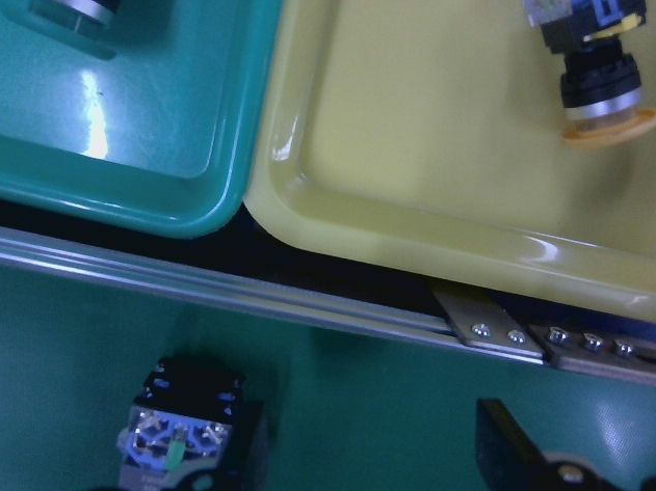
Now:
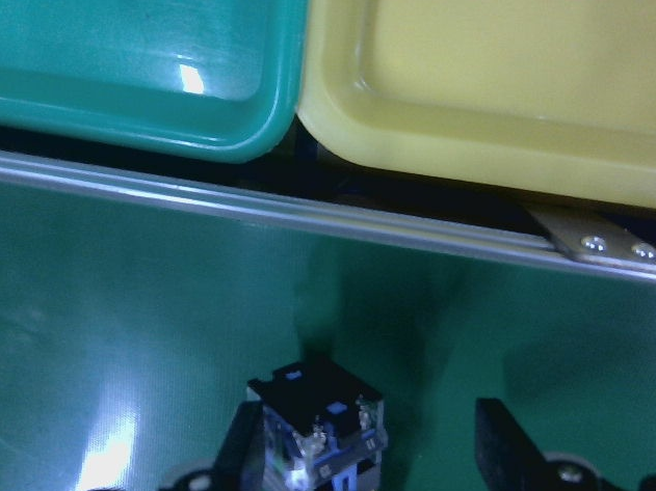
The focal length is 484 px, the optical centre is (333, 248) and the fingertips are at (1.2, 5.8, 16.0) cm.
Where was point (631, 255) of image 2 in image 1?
[507, 341]
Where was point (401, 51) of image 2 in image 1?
[334, 149]
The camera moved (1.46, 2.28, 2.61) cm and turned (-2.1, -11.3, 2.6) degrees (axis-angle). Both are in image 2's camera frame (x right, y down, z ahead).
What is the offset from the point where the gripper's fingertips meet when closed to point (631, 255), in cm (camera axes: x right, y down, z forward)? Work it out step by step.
Match in image 1: (507, 341)
Lens distortion: small
Corrected for the turn = (507, 341) rotated by (2.1, 11.3, -2.6) degrees = (627, 320)
Shift in y = 320 − 255 = 65 px
Pixels from centre = 320 − 248 = 72 px
Depth = (focal length × move down − pixels from centre × move ahead) / shift = (484 × 2.28 − 72 × 2.61) / 65 = (1103.52 − 187.92) / 65 = 915.6 / 65 = 14.1 cm
Right of the camera = (x − centre x) × depth / focal length = (631 − 333) × 14.1 / 484 = 8.7 cm
Down from the camera = (y − centre y) × depth / focal length = (255 − 248) × 14.1 / 484 = 0.2 cm
Offset = (right, down, depth) − fingertips = (8.7, 0.2, 14.1) − (1.2, 5.8, 16.0) = (7.5, -5.6, -1.9) cm
Is that point where the fingertips would close? no
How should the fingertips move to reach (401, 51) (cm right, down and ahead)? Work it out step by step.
Match in image 1: (334, 149)
Lens distortion: small
Corrected for the turn = (334, 149) rotated by (2.1, 11.3, -2.6) degrees = (426, 126)
Shift in y = 126 − 51 = 75 px
Pixels from centre = 126 − 248 = -122 px
Depth = (focal length × move down − pixels from centre × move ahead) / shift = (484 × 2.28 − (-122) × 2.61) / 75 = (1103.52 − (-318.42)) / 75 = 1421.94 / 75 = 19.0 cm
Right of the camera = (x − centre x) × depth / focal length = (401 − 333) × 19.0 / 484 = 2.7 cm
Down from the camera = (y − centre y) × depth / focal length = (51 − 248) × 19.0 / 484 = -7.7 cm
Offset = (right, down, depth) − fingertips = (2.7, -7.7, 19.0) − (1.2, 5.8, 16.0) = (1.5, -13.5, 3.0) cm
Is that point where the fingertips would close? no
